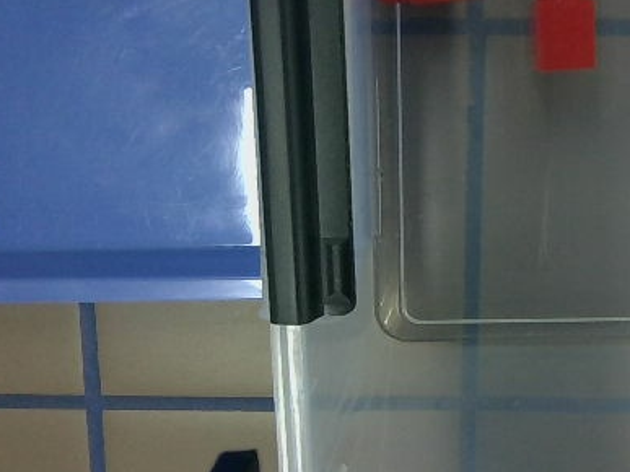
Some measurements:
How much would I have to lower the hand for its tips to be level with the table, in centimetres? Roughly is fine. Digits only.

30

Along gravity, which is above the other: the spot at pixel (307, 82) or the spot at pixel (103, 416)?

spot at pixel (307, 82)

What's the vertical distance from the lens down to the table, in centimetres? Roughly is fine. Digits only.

45

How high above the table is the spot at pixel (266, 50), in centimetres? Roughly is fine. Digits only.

18

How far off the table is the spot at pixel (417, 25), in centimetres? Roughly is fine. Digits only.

0

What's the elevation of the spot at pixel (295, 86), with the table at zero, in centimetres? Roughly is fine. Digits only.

17

